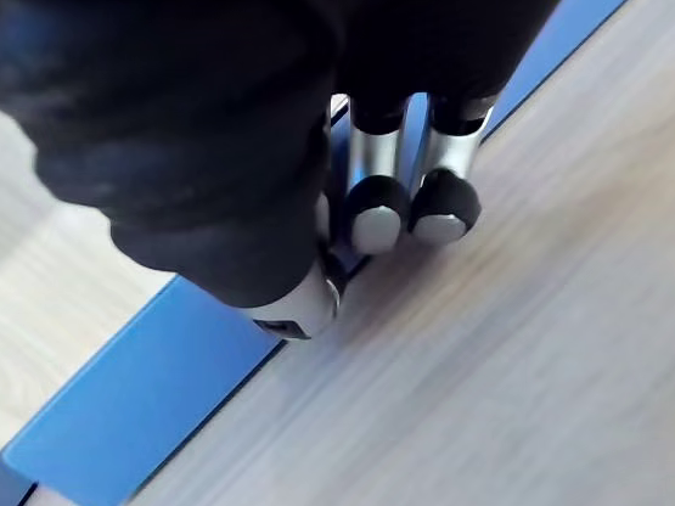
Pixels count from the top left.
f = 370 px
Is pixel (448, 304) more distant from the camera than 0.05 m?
yes
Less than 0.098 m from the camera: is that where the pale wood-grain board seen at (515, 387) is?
yes
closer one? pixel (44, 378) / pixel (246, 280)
pixel (246, 280)
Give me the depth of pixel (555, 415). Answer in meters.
approximately 0.064 m
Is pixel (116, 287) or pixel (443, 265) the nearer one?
pixel (443, 265)
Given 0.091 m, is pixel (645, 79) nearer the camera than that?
no
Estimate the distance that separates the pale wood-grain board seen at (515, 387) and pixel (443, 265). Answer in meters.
approximately 0.056 m
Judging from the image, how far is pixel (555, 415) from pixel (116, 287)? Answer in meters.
approximately 0.343 m
